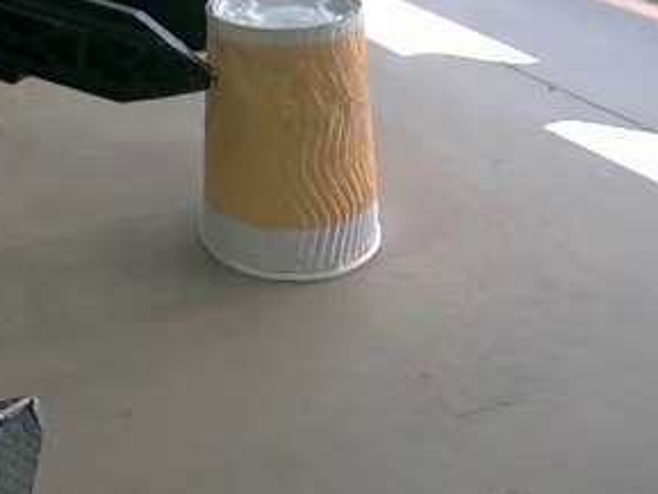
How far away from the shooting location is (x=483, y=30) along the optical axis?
1.741 ft

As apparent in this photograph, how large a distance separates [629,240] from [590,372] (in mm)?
81

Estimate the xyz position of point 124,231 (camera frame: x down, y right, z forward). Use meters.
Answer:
(-0.006, -0.077, 0.337)

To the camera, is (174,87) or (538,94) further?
(538,94)

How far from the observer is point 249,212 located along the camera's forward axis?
308 mm

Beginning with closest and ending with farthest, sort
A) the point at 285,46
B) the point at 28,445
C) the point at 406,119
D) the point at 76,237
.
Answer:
the point at 28,445 < the point at 285,46 < the point at 76,237 < the point at 406,119

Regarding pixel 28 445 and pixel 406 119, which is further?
pixel 406 119

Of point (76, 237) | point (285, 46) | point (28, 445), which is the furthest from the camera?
point (76, 237)

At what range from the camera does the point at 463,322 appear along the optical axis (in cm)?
29.0

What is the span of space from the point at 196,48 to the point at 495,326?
153 mm

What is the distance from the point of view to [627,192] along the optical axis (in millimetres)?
362

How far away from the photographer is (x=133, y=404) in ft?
0.831

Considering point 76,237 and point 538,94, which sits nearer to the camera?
point 76,237

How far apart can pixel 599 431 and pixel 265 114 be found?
0.459 feet

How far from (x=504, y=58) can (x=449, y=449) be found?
0.996ft

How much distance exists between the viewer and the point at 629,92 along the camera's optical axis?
0.451 metres

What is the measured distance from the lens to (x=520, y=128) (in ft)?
1.358

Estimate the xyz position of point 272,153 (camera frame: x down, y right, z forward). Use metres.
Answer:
(-0.030, -0.019, 0.296)

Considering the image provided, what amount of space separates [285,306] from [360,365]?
0.040 metres

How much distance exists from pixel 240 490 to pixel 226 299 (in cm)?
8.7

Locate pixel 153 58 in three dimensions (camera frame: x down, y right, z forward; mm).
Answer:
(-58, -54, 280)

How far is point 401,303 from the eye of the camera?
297mm

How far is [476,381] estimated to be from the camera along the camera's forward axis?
0.263m
